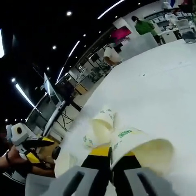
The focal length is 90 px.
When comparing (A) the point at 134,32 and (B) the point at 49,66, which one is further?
(B) the point at 49,66

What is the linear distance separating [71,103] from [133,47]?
2.958ft

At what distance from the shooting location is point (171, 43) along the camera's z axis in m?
0.468

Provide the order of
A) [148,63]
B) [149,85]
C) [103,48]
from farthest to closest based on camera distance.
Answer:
[103,48]
[148,63]
[149,85]

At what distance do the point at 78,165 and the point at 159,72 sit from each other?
51.8 cm

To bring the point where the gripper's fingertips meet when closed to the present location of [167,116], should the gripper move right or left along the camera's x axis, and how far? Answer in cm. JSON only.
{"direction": "right", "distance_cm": 13.9}

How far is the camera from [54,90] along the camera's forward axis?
50.2cm

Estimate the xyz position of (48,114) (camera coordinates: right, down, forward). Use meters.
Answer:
(-3.471, 1.026, 5.213)

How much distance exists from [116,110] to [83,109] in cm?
38.0

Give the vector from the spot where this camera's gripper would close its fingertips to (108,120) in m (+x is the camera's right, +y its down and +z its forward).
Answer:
(0.002, 0.001, 0.129)

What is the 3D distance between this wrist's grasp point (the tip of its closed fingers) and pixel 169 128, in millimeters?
128

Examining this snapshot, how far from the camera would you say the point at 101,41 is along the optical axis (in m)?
4.580

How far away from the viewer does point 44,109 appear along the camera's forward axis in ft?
16.832

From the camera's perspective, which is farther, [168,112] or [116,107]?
[116,107]

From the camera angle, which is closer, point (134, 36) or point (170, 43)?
point (170, 43)

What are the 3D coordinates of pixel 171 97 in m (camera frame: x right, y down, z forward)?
(0.210, -0.008, 0.183)

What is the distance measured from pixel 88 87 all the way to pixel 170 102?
4.805m

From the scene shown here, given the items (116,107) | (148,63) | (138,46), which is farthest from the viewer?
(138,46)

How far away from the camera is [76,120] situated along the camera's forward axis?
2.035 ft

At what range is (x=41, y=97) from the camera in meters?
5.126

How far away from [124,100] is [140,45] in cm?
81.3

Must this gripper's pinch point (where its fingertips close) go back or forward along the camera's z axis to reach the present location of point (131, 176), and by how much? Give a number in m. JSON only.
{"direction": "back", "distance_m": 0.082}

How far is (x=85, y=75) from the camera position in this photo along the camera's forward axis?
536.1 cm

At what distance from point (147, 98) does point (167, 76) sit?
13.7 centimetres

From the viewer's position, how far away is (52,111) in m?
5.357

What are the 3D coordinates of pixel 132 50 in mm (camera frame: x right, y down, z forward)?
(382, -577, 846)

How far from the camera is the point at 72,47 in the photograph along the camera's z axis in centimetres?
375.8
